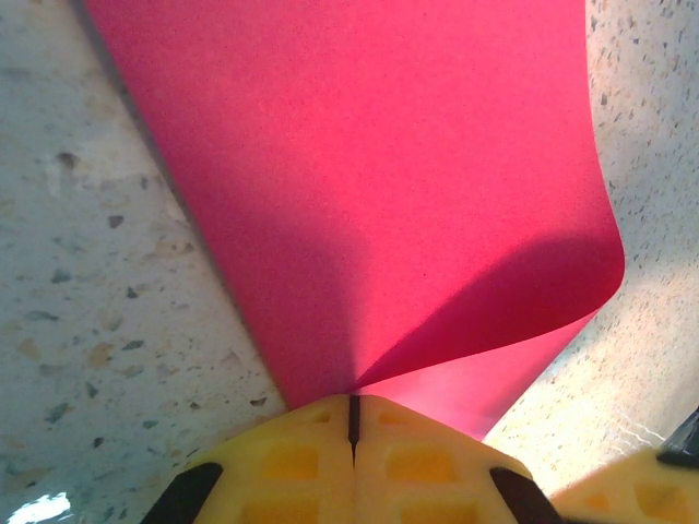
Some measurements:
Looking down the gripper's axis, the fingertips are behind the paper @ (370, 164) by 0.7 cm.
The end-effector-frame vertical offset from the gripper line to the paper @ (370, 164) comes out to 5.4 cm up.
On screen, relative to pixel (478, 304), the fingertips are lower.
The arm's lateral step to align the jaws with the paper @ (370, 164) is 0.2 cm to the right.
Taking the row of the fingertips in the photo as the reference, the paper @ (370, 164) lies above it.
